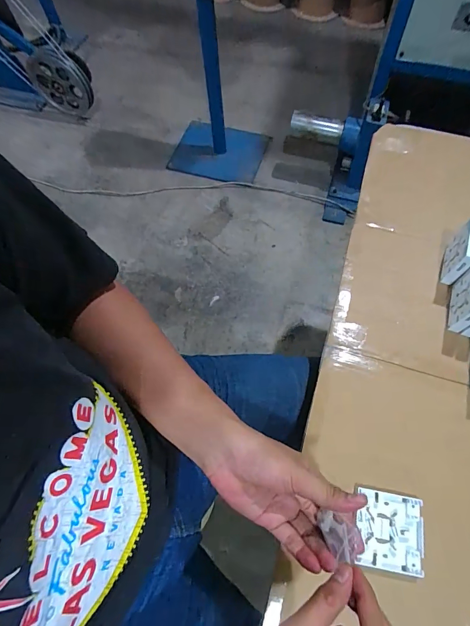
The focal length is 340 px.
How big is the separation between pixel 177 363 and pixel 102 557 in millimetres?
181

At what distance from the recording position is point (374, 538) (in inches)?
16.60

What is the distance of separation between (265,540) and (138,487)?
3.026 feet

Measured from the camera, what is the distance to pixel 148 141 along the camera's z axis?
6.328ft

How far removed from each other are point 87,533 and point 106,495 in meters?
0.030

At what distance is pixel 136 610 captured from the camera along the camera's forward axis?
369mm

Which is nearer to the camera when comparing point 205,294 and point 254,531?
point 254,531

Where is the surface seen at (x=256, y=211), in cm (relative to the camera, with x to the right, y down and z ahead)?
(10.7, -47.7, 161.6)

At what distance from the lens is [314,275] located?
4.953 feet

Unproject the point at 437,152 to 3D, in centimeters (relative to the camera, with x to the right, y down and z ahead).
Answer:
(44.7, -35.3, 72.4)

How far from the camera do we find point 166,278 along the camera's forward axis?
147.0 centimetres

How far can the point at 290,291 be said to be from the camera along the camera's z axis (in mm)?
1465

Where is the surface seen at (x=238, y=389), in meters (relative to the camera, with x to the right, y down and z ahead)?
(0.007, 0.116, 0.518)

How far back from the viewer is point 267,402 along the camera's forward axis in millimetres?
517

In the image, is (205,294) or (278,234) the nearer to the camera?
(205,294)

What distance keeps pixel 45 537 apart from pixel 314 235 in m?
1.523

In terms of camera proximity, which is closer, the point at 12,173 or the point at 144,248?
the point at 12,173

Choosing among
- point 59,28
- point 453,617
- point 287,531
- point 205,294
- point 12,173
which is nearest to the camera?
point 12,173

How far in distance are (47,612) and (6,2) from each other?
7.065ft

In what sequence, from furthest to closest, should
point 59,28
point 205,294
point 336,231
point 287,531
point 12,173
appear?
point 59,28 > point 336,231 > point 205,294 > point 287,531 > point 12,173

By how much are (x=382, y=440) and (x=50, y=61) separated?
2.005m

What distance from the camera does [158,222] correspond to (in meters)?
1.575

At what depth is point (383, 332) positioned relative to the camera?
0.560 meters
